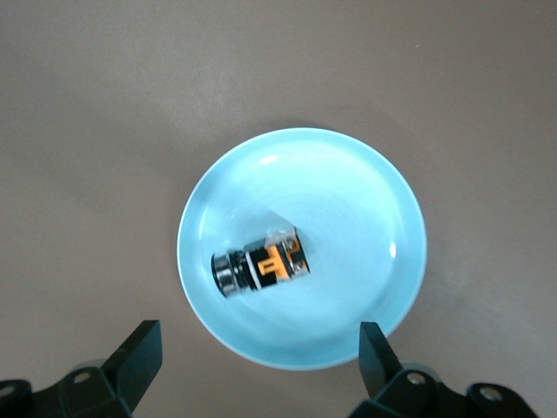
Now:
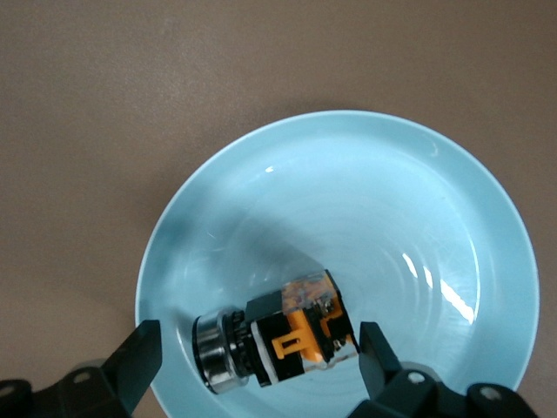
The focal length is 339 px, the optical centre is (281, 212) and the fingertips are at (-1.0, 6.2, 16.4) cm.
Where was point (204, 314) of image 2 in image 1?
[217, 252]
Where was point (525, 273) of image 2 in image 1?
[418, 227]
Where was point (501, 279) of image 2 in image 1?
[406, 230]
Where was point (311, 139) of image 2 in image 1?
[285, 145]
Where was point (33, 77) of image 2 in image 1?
[112, 106]
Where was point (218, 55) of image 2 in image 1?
[227, 91]
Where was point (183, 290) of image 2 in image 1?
[205, 239]
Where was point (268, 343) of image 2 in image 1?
[256, 265]
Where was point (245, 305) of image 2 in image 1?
[243, 247]
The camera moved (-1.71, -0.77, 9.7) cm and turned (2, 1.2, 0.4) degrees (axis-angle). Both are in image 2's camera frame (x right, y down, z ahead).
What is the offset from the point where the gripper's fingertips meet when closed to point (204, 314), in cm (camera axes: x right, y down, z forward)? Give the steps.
Same point in image 1: (217, 252)
Lens distortion: small
Corrected for the turn = (217, 252) rotated by (-2, -1.2, -0.4) degrees = (210, 265)
Parallax in y = 265 - 314 = -49 px
Pixels from centre = 265 - 212 = 53 px
Depth = (focal length * move down - pixels from centre * move ahead) / parallax = (339 * (-0.77) - 53 * 9.7) / (-49) = (-261.03 - 514.1) / (-49) = -775.13 / (-49) = 15.8 cm
Right of the camera = (x - centre x) * depth / focal length = (204 - 281) * 15.8 / 339 = -3.6 cm
Down from the camera = (y - centre y) * depth / focal length = (314 - 212) * 15.8 / 339 = 4.8 cm
From the fingertips = (right, down, depth) - fingertips = (-3.6, 4.8, 15.8) - (-1.0, 6.2, 16.4) = (-2.6, -1.4, -0.6) cm
Would the fingertips close on that exact spot? maybe
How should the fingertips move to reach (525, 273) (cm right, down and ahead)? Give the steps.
Same point in image 1: (418, 227)
Lens distortion: small
Corrected for the turn = (418, 227) rotated by (-2, -1.2, -0.4) degrees = (410, 238)
Parallax in x = 410 - 525 = -115 px
Pixels from centre = 410 - 281 = 129 px
Depth = (focal length * move right - pixels from centre * move ahead) / parallax = (339 * (-1.71) - 129 * 9.7) / (-115) = (-579.69 - 1251.3) / (-115) = -1830.99 / (-115) = 15.9 cm
Right of the camera ≈ 11.6 cm
Down from the camera ≈ 2.9 cm
From the fingertips = (right, down, depth) - fingertips = (11.6, 2.9, 15.9) - (-1.0, 6.2, 16.4) = (12.6, -3.3, -0.5) cm
Would the fingertips close on that exact spot? no
